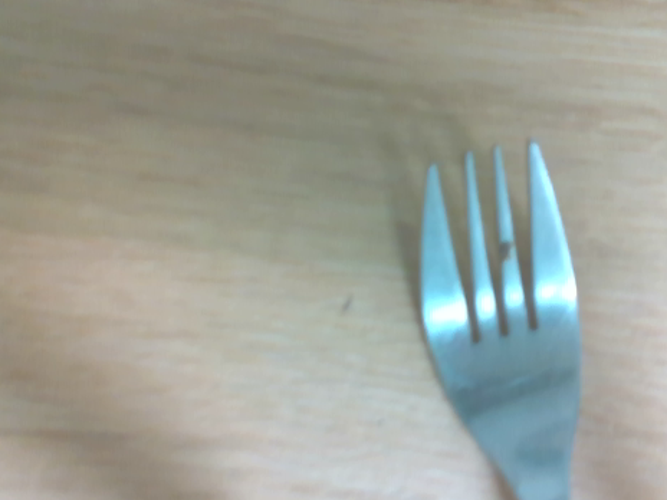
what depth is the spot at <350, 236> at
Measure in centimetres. 16.2 centimetres
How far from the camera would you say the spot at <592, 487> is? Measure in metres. 0.160 metres
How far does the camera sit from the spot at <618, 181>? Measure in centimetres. 16.2 centimetres
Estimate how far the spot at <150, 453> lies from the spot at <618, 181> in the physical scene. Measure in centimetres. 10.0 centimetres
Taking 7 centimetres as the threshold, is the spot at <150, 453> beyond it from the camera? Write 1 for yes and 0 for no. 1
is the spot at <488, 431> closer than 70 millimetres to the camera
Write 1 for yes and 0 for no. 0
